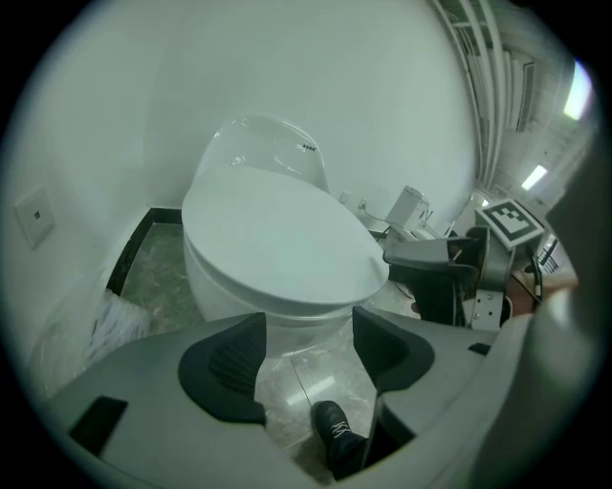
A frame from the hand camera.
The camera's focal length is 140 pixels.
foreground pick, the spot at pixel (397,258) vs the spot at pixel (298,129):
the spot at pixel (397,258)
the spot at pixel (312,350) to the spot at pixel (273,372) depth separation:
10.2 cm
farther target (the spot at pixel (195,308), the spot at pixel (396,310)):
the spot at pixel (396,310)
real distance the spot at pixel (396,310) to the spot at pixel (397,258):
89.6 cm
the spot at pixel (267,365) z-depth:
36.6 cm
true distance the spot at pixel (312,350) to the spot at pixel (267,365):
17.2 cm
